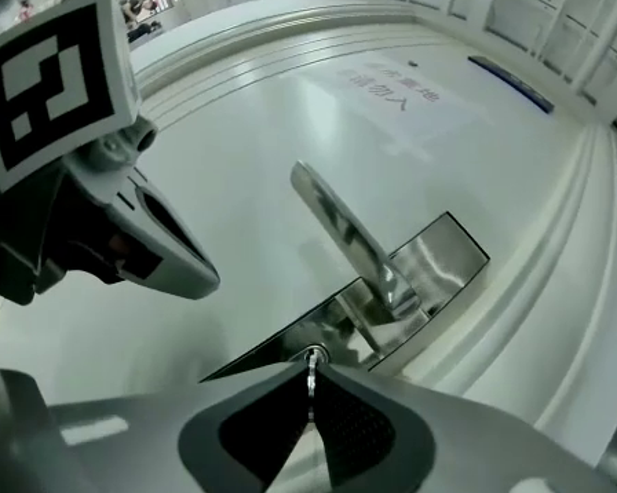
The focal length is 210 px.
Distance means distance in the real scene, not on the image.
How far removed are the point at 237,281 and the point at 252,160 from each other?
15.9 centimetres

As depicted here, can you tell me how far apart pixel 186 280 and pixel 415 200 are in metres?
0.228

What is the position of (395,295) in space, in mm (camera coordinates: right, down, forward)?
(51, 28, 112)

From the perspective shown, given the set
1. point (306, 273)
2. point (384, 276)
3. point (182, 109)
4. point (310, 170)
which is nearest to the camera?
point (384, 276)

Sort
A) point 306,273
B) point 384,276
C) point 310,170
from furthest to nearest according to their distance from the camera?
point 306,273
point 310,170
point 384,276

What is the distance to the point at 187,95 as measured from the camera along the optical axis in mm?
381

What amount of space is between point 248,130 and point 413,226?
10.49 inches

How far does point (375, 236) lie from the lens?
202mm

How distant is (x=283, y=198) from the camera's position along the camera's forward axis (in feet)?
0.757

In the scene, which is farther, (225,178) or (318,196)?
(225,178)

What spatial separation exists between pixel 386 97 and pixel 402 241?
0.262m

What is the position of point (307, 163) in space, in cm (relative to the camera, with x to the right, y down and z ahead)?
(-0.1, -10.2, 24.8)

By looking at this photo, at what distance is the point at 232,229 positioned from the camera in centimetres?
22.3

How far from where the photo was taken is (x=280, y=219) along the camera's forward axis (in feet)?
0.725

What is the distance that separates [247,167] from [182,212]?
0.328 ft

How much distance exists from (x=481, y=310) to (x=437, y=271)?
2.34 inches

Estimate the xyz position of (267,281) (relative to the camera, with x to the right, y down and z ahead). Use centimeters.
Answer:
(-3.9, 3.3, 19.6)

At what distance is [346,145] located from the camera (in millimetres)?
254

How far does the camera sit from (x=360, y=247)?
0.411 feet

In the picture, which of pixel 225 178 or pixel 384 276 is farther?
pixel 225 178

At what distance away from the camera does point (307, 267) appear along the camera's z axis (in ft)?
0.648

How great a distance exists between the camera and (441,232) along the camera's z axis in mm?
181

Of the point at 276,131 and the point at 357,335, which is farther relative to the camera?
the point at 276,131
